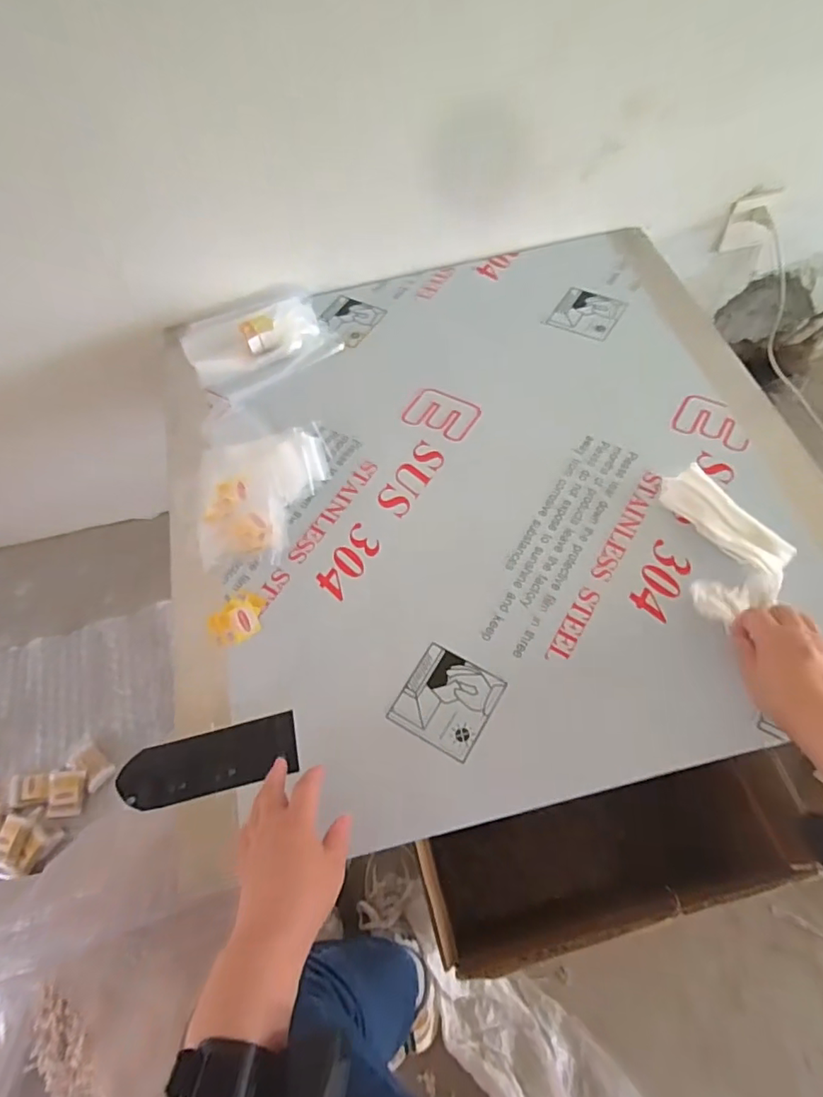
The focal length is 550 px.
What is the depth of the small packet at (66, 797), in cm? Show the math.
Opposite edges: (65, 770), (65, 818)
Real size ≈ 8.3 cm
Size in the image = 818 - 770 = 48 px
Depth = focal length × real size / size in the image = 550 × 8.3 / 48 = 95.1 cm
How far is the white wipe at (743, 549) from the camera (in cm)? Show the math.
Opposite edges: (658, 499), (778, 600)
Real size ≈ 17.2 cm
Size in the image = √((778 - 658)² + (600 - 499)²) = 157 px
Depth = focal length × real size / size in the image = 550 × 17.2 / 157 = 60.3 cm
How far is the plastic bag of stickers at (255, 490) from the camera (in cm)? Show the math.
Opposite edges: (271, 434), (271, 557)
Real size ≈ 15.5 cm
Size in the image = 557 - 434 = 123 px
Depth = focal length × real size / size in the image = 550 × 15.5 / 123 = 69.3 cm
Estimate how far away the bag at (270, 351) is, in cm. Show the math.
Opposite edges: (194, 371), (315, 312)
Real size ≈ 20.0 cm
Size in the image = √((315 - 194)² + (371 - 312)²) = 135 px
Depth = focal length × real size / size in the image = 550 × 20.0 / 135 = 81.5 cm
